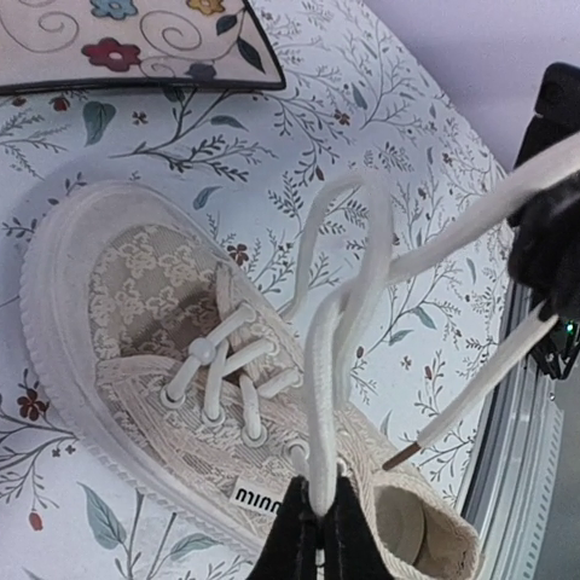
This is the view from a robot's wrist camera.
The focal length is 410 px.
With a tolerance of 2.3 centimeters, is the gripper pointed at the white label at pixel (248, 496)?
No.
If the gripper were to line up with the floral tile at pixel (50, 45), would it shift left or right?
Left.
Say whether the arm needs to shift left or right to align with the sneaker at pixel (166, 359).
Left.
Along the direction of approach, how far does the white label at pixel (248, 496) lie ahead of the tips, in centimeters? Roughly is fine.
2 centimeters.
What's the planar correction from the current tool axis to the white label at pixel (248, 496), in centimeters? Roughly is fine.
2 centimeters to the left, 3 centimeters down.
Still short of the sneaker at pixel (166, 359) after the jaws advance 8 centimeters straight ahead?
No.
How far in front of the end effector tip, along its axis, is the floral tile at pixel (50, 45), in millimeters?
157 millimeters.
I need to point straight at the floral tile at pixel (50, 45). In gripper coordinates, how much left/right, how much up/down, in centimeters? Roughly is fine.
16 centimeters to the left, 14 centimeters up.
